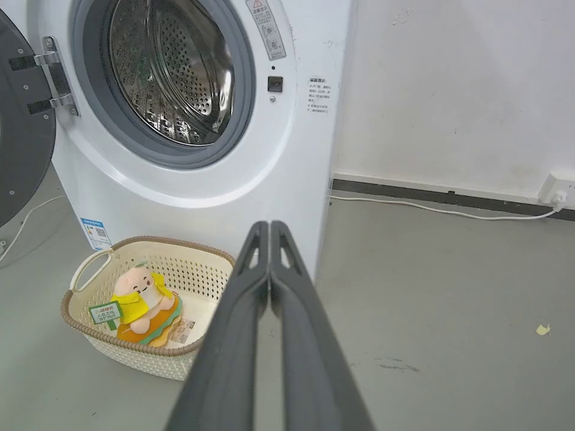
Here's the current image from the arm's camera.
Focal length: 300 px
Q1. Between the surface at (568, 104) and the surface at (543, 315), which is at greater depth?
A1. the surface at (568, 104)

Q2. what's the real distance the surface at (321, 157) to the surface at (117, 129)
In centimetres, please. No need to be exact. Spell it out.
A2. forty centimetres

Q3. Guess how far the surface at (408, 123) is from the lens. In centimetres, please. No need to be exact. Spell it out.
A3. ninety-three centimetres

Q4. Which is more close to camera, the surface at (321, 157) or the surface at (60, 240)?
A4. the surface at (321, 157)

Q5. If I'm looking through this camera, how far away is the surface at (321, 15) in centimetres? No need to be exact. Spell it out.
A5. thirty-six centimetres

